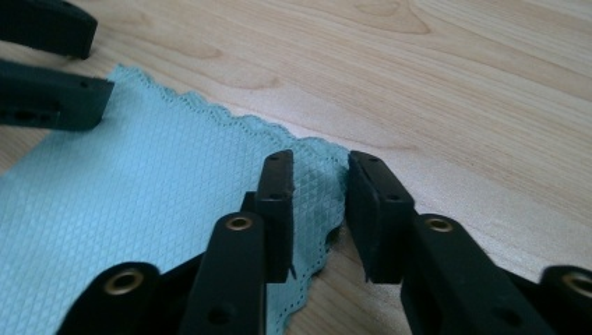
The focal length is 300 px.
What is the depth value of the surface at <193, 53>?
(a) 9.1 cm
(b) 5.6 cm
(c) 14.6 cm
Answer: (c) 14.6 cm
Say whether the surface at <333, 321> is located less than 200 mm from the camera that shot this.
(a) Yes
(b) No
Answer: (a) Yes
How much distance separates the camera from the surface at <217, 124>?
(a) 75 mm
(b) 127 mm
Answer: (b) 127 mm
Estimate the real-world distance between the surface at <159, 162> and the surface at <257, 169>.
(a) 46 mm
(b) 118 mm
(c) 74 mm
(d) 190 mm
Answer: (a) 46 mm
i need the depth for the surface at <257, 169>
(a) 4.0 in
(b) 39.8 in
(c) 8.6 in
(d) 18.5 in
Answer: (a) 4.0 in
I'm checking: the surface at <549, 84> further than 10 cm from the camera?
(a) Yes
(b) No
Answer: (a) Yes
